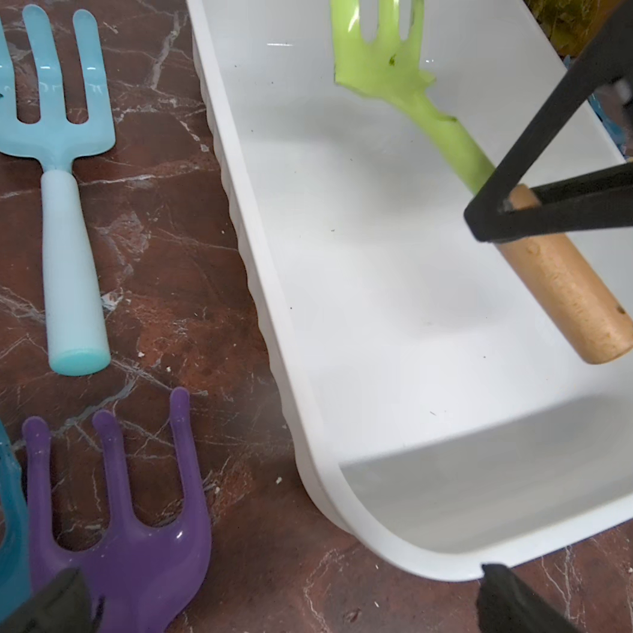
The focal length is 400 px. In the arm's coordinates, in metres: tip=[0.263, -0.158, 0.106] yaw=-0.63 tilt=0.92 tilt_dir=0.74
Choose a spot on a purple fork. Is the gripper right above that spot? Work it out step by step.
Purple fork: at (143, 569)
Spot straight below the gripper: (228, 570)
Gap right in the picture ≈ -0.036 m
Gap up in the picture ≈ 0.001 m
Picture right, in the arm's axes = (cos(yaw), sin(yaw)) = (cos(-0.63), sin(-0.63)) = (0.808, -0.589)
Picture up, in the arm's axes = (-sin(yaw), cos(yaw)) = (0.589, 0.808)
Move = gap right × picture right + gap up × picture up = -0.036 × (0.808, -0.589) + 0.001 × (0.589, 0.808) = (-0.028, 0.022) m
Goal = tip + move = (0.263, -0.158) + (-0.028, 0.022) = (0.235, -0.136) m
Length of the move = √((-0.028)² + 0.022²) = 0.036 m
Lined up (within 0.02 m)? 0.036 ≥ 0.02, so no
